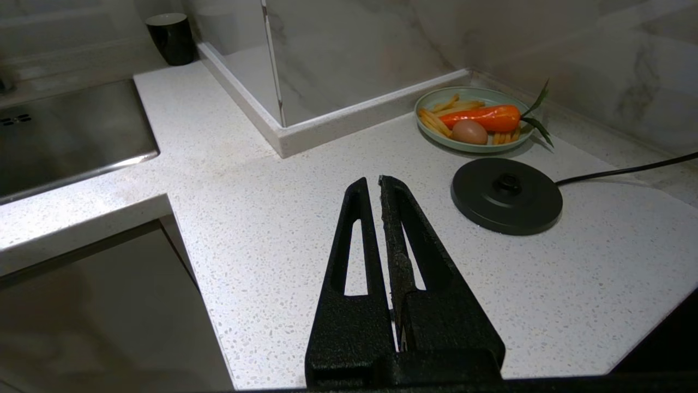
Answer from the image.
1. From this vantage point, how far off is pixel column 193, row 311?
0.691 m
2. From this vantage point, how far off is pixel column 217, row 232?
0.444 m
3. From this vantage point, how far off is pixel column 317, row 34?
0.484 m
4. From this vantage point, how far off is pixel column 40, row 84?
0.781 m
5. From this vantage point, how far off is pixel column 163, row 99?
0.718 m
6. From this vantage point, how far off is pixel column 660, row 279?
0.374 m
